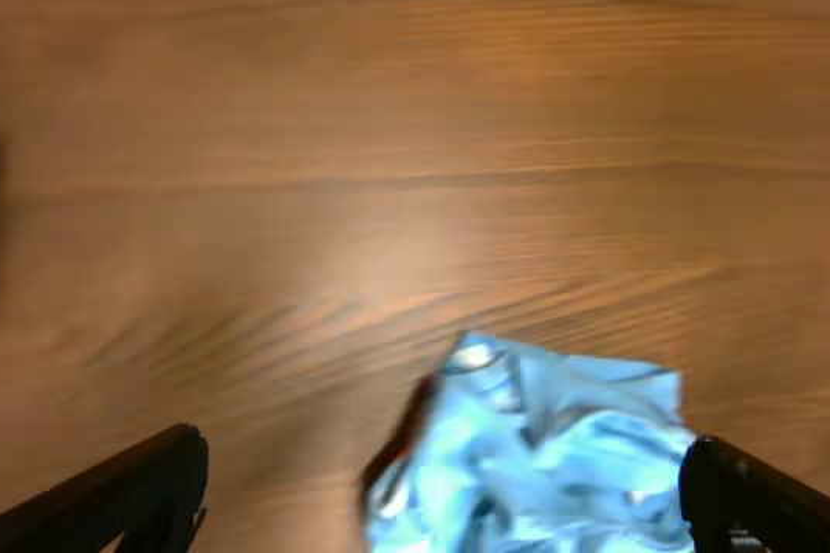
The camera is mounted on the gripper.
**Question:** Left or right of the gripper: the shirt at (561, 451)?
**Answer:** right

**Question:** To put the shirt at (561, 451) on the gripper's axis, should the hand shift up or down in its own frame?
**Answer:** down

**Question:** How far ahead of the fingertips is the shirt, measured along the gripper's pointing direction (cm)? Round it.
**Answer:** 19 cm

